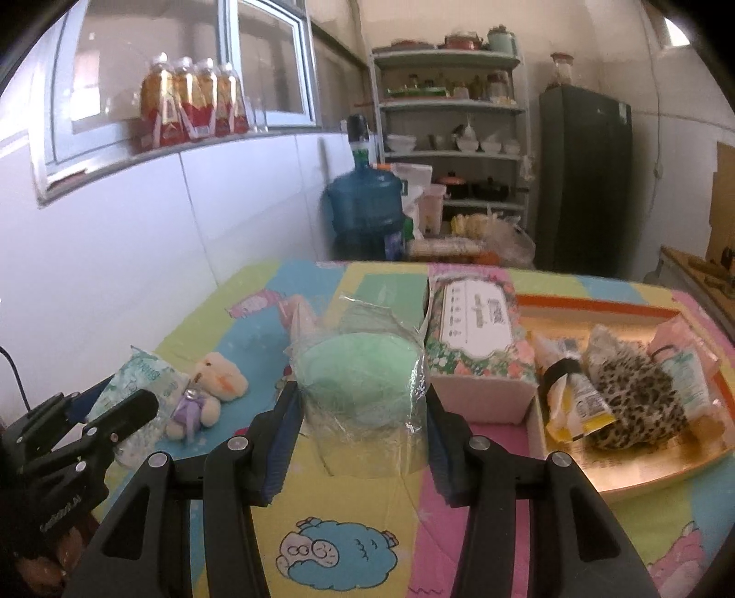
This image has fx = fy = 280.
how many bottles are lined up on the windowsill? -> There are four bottles on the windowsill.
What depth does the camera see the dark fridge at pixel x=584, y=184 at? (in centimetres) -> about 120.3 cm
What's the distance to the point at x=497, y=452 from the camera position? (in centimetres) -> about 7.1 cm
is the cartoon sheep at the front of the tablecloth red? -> No, that sheep is blue.
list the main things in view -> gripper, clear packet with mint green item, floral box, orange-rimmed tray with bagged items, plush toy, water jug, bottles, shelves, dark fridge
